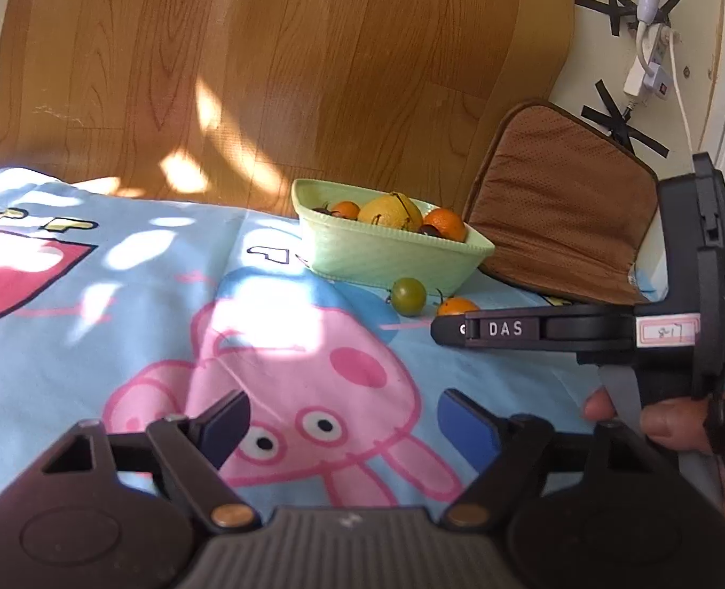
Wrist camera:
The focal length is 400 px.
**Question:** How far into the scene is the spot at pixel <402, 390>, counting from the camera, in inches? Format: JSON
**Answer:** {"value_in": 9}

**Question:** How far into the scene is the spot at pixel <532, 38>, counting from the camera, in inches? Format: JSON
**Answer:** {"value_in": 16}

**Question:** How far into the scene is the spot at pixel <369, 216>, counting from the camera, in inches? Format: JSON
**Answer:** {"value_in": 15}

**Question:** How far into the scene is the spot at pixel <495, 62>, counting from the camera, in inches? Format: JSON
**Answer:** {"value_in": 16}

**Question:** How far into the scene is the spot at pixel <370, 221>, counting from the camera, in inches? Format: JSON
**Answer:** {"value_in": 15}

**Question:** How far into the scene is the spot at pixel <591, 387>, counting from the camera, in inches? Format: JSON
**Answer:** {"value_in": 10}

